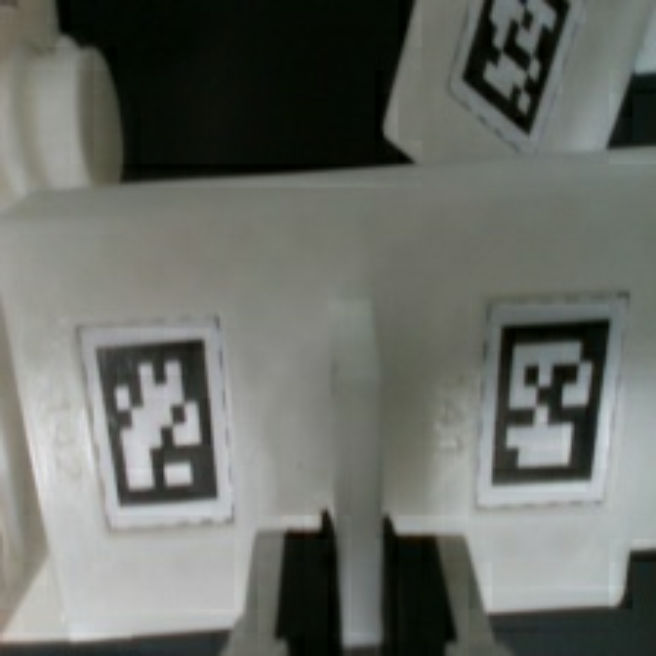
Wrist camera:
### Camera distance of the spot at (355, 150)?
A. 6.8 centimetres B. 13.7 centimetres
B. 13.7 centimetres

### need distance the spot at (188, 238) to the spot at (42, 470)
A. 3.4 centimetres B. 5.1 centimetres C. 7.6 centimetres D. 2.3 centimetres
B. 5.1 centimetres

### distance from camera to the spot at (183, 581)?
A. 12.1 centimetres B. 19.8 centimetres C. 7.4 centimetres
A. 12.1 centimetres

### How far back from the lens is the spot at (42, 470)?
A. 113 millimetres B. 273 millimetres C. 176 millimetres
A. 113 millimetres

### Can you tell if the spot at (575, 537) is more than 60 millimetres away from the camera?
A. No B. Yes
B. Yes

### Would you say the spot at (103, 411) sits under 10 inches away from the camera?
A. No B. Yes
B. Yes

